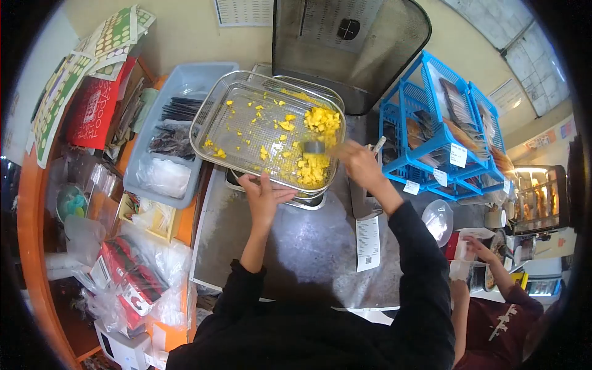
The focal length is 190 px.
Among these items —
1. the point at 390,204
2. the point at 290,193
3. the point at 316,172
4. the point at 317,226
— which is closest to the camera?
the point at 390,204

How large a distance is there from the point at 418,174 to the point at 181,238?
2.669 feet

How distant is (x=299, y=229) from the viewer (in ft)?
1.735

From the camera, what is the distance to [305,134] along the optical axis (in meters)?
0.520

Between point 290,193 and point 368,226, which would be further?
point 368,226

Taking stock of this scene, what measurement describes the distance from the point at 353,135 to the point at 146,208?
28.18 inches

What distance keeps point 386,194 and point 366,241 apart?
9.09 inches

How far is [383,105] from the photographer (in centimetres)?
58.9

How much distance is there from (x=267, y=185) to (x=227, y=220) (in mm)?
206

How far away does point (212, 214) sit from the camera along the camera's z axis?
1.691 feet

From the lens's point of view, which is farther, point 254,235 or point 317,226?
point 317,226

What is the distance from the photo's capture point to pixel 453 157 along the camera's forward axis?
0.867ft

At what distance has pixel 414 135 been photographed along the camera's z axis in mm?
444

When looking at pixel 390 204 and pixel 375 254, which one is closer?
pixel 390 204

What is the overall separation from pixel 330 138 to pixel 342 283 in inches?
16.81

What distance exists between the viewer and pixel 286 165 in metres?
0.488

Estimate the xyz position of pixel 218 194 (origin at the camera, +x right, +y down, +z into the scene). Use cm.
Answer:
(-21.4, 3.2, 53.1)

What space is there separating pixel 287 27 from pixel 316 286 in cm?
79.3

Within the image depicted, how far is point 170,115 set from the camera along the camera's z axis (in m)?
0.522

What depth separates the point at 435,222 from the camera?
1.729 ft

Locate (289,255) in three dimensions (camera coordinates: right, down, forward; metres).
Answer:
(-0.006, 0.204, 0.514)

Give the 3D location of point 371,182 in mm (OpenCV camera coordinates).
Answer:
(163, -3, 364)

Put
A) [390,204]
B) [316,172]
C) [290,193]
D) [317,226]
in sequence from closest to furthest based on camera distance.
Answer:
1. [390,204]
2. [290,193]
3. [316,172]
4. [317,226]
